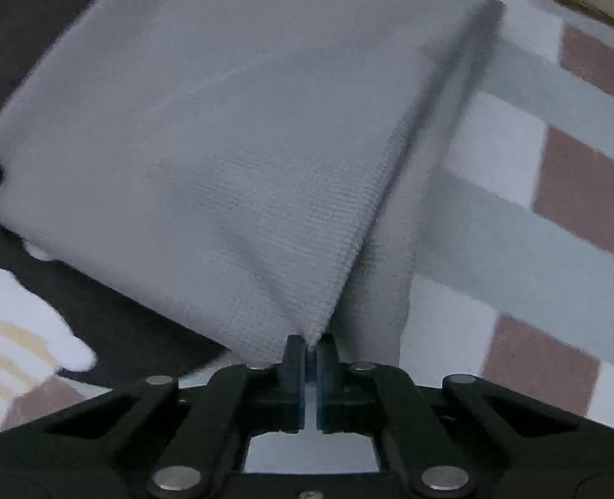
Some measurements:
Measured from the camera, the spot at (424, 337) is 19 cm away.
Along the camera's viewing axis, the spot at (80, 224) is 18 cm out.
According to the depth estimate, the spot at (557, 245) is 20 cm from the camera.
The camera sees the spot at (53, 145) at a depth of 20 cm.
